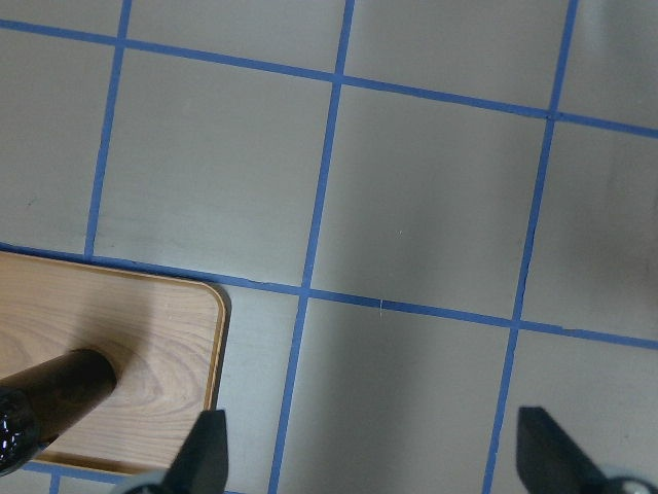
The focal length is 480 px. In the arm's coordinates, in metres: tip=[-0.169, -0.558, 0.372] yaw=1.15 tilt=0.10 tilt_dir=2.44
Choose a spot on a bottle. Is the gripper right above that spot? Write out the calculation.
Bottle: pixel (52, 396)
Spot straight below the gripper: (334, 296)
Gap right in the picture ≈ -0.250 m
Gap up in the picture ≈ -0.073 m
Picture right, in the arm's axes = (cos(yaw), sin(yaw)) = (cos(1.15), sin(1.15)) = (0.408, 0.913)
Picture up, in the arm's axes = (-sin(yaw), cos(yaw)) = (-0.913, 0.408)
Move = gap right · picture right + gap up · picture up = -0.250 · (0.408, 0.913) + (-0.073) · (-0.913, 0.408) = (-0.035, -0.258) m
Goal = tip + move = (-0.169, -0.558) + (-0.035, -0.258) = (-0.204, -0.816) m
Distance to move = √((-0.035)² + (-0.258)²) = 0.260 m
Lined up (within 0.02 m)? 0.260 ≥ 0.02, so no
